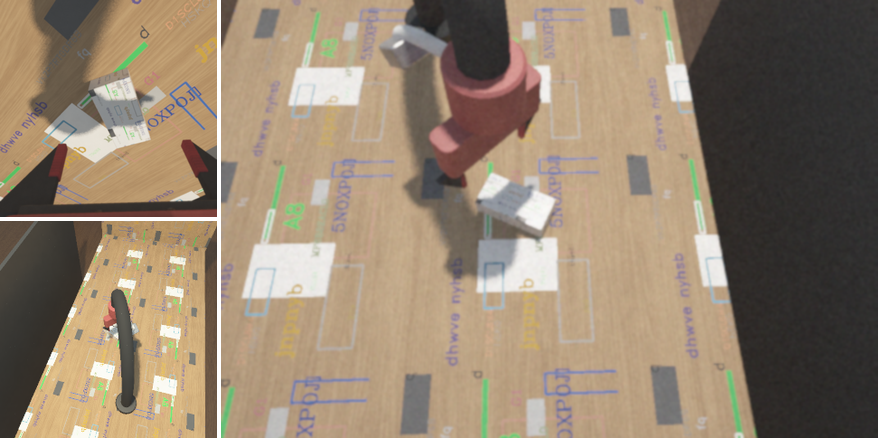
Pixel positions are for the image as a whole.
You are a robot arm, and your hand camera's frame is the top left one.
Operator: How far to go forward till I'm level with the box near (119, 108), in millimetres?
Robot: about 72 millimetres
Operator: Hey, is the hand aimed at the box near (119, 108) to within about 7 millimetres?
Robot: no
